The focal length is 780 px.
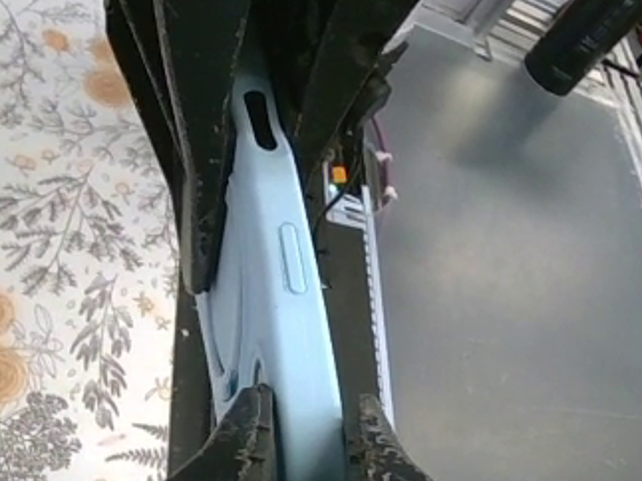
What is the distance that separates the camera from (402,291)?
2.051 ft

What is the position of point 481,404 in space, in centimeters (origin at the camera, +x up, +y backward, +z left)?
(-12.7, -59.3, -12.5)

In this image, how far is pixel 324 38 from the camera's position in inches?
6.50

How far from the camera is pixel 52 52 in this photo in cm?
60.3

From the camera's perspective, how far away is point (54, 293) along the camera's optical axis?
48.5 centimetres

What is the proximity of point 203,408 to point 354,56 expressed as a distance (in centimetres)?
36.0

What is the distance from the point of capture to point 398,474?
10.1 centimetres

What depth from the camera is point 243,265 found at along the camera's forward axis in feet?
0.566

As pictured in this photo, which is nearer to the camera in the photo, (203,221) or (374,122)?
(203,221)

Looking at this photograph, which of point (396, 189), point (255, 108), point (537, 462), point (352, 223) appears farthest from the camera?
point (396, 189)

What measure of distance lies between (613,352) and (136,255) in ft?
1.449

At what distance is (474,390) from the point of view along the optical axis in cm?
59.8

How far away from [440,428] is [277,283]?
1.437 feet

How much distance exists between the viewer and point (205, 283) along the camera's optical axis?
0.204 meters

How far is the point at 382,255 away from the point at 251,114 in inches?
18.20

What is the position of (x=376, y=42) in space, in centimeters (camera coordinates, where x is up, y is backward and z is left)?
(4.2, -17.0, -1.2)

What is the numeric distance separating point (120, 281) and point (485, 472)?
295 mm

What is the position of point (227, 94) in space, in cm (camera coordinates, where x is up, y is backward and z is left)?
(3.1, -16.9, 2.0)

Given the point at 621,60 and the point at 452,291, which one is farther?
the point at 621,60

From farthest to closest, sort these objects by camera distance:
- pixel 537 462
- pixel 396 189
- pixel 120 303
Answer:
pixel 396 189 → pixel 537 462 → pixel 120 303

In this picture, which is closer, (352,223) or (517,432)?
(517,432)

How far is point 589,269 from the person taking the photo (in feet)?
2.500

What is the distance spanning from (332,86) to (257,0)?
3.5 centimetres
